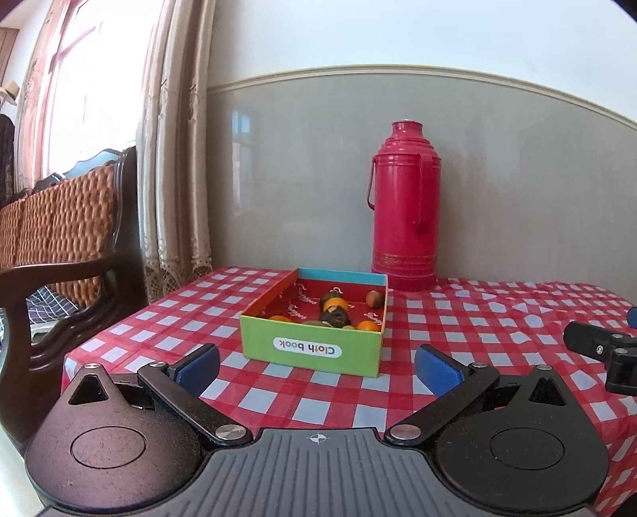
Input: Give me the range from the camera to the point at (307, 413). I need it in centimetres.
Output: 26.1 cm
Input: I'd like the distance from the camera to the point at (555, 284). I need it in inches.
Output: 24.0 in
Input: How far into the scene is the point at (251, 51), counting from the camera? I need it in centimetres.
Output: 69.8 cm
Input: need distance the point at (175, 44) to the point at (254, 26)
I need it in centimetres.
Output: 25.8 cm
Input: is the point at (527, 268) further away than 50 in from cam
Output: No
